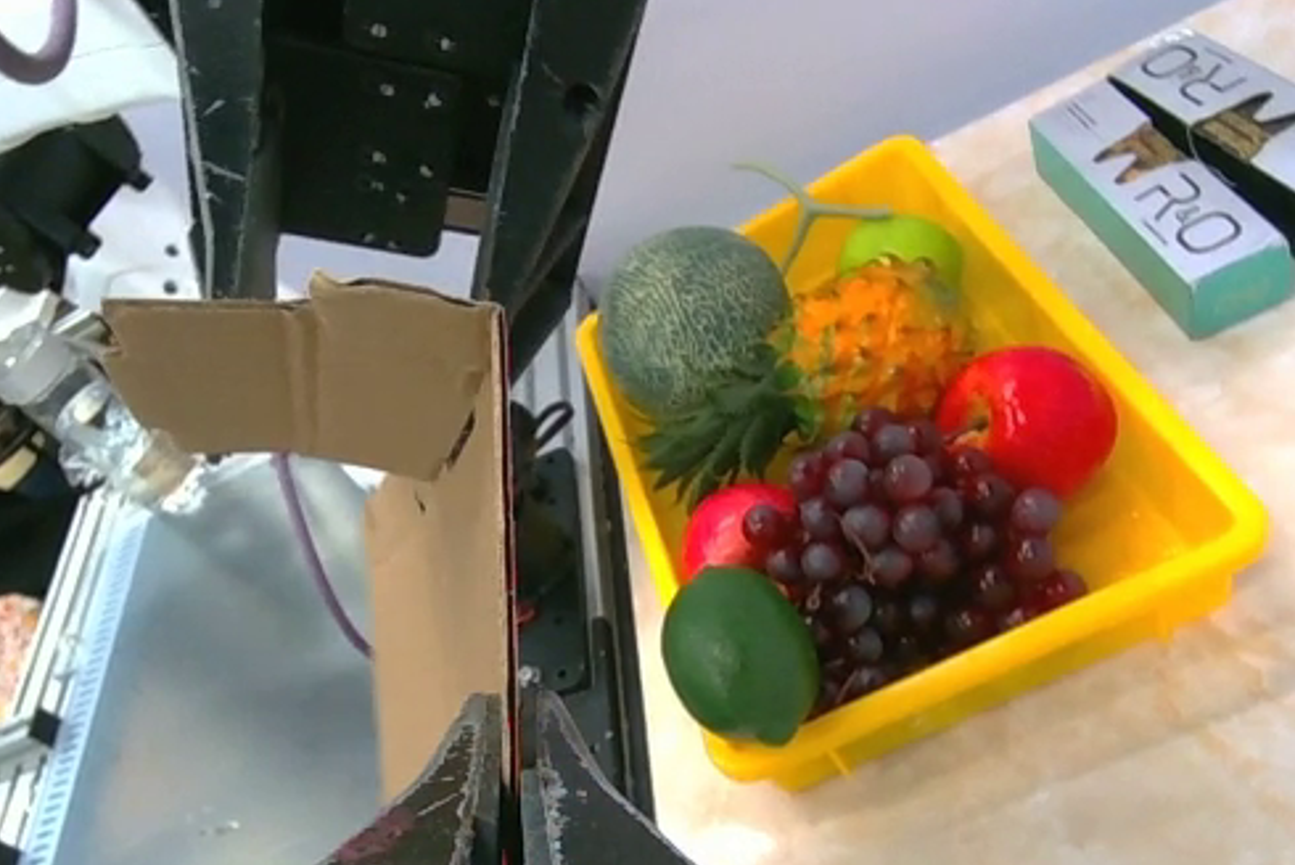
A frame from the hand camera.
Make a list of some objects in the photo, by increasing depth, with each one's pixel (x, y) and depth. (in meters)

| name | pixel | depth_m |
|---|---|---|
| green avocado | [741, 659] | 0.435 |
| red grape bunch | [902, 551] | 0.452 |
| red apple | [1037, 413] | 0.465 |
| yellow plastic basket | [1161, 538] | 0.482 |
| white teal box | [1198, 247] | 0.514 |
| orange pineapple | [886, 331] | 0.517 |
| red apple | [714, 535] | 0.523 |
| green apple | [905, 236] | 0.584 |
| green melon | [688, 310] | 0.587 |

